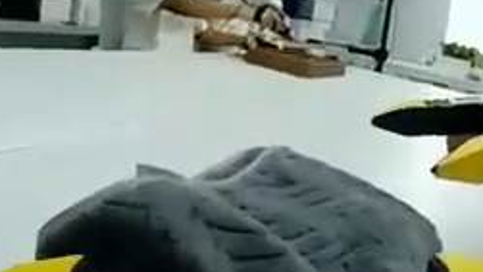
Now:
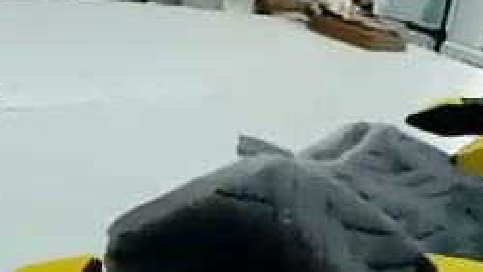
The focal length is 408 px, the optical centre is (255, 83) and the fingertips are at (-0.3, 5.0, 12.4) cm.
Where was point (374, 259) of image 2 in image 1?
[235, 251]
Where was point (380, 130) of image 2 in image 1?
[271, 152]
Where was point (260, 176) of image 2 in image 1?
[137, 190]
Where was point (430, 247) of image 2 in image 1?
[301, 245]
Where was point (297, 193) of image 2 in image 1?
[165, 201]
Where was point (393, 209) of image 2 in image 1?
[268, 216]
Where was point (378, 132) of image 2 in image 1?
[269, 153]
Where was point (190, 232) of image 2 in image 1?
[86, 235]
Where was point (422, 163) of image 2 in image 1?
[309, 177]
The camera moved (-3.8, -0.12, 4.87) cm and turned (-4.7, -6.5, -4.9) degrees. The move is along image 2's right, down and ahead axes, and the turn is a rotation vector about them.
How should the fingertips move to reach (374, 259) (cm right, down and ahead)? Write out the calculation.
Match in image 1: (235, 251)
Lens distortion: too large to triangulate
Depth ~ 14.0 cm
Right of the camera ~ 4.5 cm
Down from the camera ~ 6.6 cm
Offset = (right, down, depth) - fingertips = (4.5, 6.6, 14.0) - (-0.3, 5.0, 12.4) = (4.8, 1.6, 1.6) cm
Is that point where the fingertips would close? no
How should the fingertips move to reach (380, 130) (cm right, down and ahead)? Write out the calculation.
Match in image 1: (271, 152)
Lens distortion: small
With the camera's turn undone = (271, 152) rotated by (4.7, 6.5, 4.9) degrees = (313, 122)
Shift in x = 313 - 380 = -67 px
Pixels from centre = 313 - 255 = 58 px
Depth = (focal length * move right - pixels from centre * move ahead) / shift = (408 * (-3.8) - 58 * 4.87) / (-67) = (-1550.4 - 282.46) / (-67) = -1832.86 / (-67) = 27.4 cm
Right of the camera ~ 8.7 cm
Down from the camera ~ 3.2 cm
Offset = (right, down, depth) - fingertips = (8.7, 3.2, 27.4) - (-0.3, 5.0, 12.4) = (9.0, -1.8, 15.0) cm
Is that point where the fingertips would close? no
